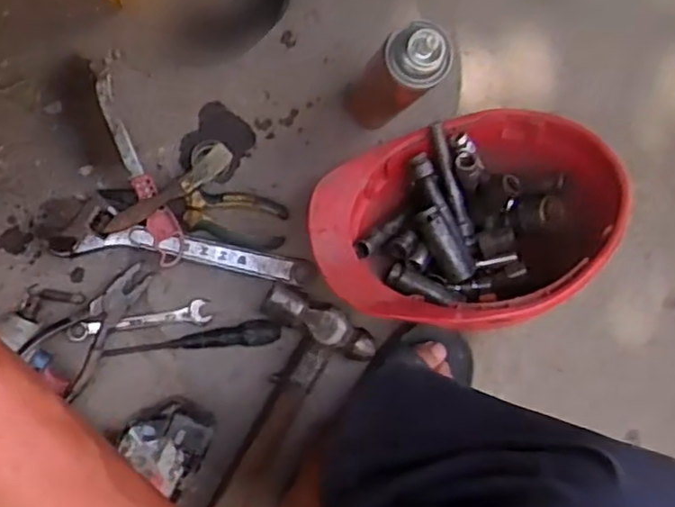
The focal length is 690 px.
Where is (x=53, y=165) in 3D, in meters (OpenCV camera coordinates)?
(-0.290, -0.090, 0.678)

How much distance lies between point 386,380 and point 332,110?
0.34 metres

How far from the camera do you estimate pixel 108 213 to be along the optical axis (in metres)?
0.68

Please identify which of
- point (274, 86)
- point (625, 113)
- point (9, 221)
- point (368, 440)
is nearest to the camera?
point (368, 440)

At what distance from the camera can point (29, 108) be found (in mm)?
677

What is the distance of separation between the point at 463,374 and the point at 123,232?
0.39 metres

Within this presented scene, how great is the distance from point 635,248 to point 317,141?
15.35 inches

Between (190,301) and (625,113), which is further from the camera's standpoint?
(625,113)

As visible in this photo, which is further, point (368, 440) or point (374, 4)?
point (374, 4)

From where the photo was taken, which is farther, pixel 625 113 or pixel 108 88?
pixel 625 113

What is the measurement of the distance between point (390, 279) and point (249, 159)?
0.647 ft

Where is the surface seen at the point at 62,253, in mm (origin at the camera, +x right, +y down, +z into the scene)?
(-280, 0, 678)

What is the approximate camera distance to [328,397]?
0.73m

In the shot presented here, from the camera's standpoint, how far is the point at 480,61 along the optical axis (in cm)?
77.9

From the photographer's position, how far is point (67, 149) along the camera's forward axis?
684mm

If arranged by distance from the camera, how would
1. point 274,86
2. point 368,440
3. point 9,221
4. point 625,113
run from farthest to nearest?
point 625,113
point 274,86
point 9,221
point 368,440

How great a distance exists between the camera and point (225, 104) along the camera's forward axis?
2.376 ft

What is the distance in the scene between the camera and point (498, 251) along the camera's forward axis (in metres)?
0.72

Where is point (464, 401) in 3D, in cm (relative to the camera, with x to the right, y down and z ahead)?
(7.6, 8.9, 42.5)

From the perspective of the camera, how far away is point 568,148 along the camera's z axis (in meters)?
0.69

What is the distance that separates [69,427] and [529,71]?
2.071ft

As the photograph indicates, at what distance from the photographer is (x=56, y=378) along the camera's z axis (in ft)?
2.10

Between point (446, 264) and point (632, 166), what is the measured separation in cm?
32.4
